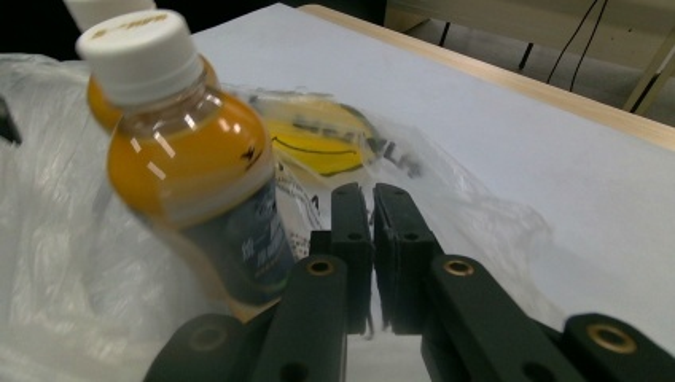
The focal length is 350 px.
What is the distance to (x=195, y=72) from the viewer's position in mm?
108

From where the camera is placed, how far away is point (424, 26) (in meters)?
2.085

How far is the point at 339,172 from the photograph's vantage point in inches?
10.18

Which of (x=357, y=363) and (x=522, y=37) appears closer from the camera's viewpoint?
(x=357, y=363)

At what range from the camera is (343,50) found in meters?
0.443

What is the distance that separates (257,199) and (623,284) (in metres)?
0.222

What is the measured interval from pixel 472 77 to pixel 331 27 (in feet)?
0.727

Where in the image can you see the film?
(48, 239)

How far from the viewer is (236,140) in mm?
118

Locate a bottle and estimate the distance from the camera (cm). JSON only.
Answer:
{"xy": [191, 174], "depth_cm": 11.2}

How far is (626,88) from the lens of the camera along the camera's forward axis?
1450mm

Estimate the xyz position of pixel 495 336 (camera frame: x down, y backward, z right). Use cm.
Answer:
(2.2, -5.1, 2.4)

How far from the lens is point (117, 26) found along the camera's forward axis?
0.101 meters

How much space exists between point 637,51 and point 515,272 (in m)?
1.393

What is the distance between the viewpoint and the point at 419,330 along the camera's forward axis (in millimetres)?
79

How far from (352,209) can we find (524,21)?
5.174 feet

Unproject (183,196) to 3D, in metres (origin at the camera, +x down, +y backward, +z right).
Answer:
(0.002, -0.114, -0.050)

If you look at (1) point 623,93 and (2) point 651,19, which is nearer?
(2) point 651,19

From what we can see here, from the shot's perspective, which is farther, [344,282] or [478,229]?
[478,229]
